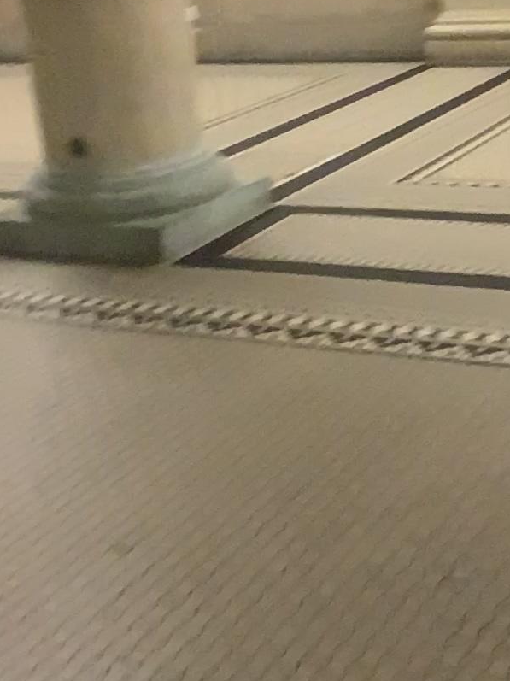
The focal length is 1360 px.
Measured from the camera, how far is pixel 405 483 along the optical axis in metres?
2.75

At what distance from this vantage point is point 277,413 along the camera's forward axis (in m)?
3.17

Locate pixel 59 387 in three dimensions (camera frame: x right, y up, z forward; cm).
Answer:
(-48, -11, 343)

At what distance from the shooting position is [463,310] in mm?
3658

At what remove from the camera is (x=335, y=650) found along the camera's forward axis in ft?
7.25

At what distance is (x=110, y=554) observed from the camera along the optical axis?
2.59 metres

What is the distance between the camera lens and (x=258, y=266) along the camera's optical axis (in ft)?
13.7

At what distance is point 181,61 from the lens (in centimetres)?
454

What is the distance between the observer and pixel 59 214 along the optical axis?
14.6 ft

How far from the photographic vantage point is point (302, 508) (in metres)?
2.69
